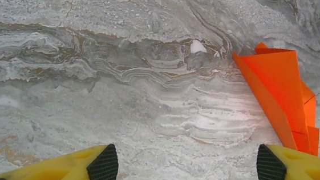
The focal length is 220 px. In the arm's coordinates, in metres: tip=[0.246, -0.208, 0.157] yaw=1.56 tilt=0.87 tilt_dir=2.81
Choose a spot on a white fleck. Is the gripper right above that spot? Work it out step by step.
White fleck: pixel (198, 47)
Where the gripper would land: (136, 157)
Error right in the image ~ 0.067 m
Error up in the image ~ 0.131 m
Image right, in the arm's axes = (cos(yaw), sin(yaw)) = (cos(1.56), sin(1.56)) = (0.011, 1.000)
Image up, in the arm's axes = (-sin(yaw), cos(yaw)) = (-1.000, 0.011)
Move = error right * image right + error up * image up = 0.067 * (0.011, 1.000) + 0.131 * (-1.000, 0.011) = (-0.130, 0.068) m
New position = tip + move = (0.246, -0.208) + (-0.130, 0.068) = (0.116, -0.140) m
Distance to move = sqrt((-0.130)**2 + 0.068**2) = 0.147 m
Lined up (within 0.02 m)? 0.147 >= 0.02, so no
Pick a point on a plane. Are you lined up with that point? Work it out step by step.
Plane: pixel (281, 86)
Where the gripper would land: (136, 157)
Error right in the image ~ 0.150 m
Error up in the image ~ 0.076 m
Image right, in the arm's axes = (cos(yaw), sin(yaw)) = (cos(1.56), sin(1.56)) = (0.011, 1.000)
Image up, in the arm's axes = (-sin(yaw), cos(yaw)) = (-1.000, 0.011)
Move = error right * image right + error up * image up = 0.150 * (0.011, 1.000) + 0.076 * (-1.000, 0.011) = (-0.074, 0.151) m
New position = tip + move = (0.246, -0.208) + (-0.074, 0.151) = (0.172, -0.057) m
Distance to move = sqrt((-0.074)**2 + 0.151**2) = 0.168 m
Lined up (within 0.02 m)? 0.168 >= 0.02, so no
